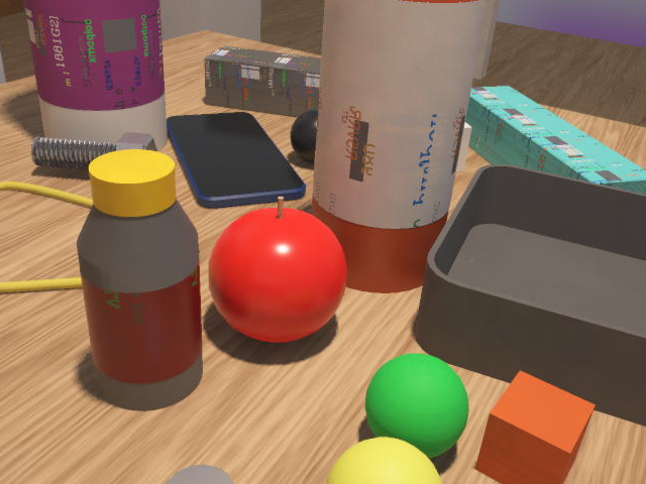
Taking depth into account, the bottle at (140,282) and the phone at (231,160) are 24 centimeters apart.
The distance from the camera to the ball at (418,402) is 24 centimeters.
Taking depth into account, the cube at (533,434) and the ball at (418,402) are 4 centimeters apart.
Looking at pixel (231,96) and the phone at (231,160), the camera sits closer to the phone at (231,160).
Measured from the camera, the bottle at (140,282) is 24 centimeters away.
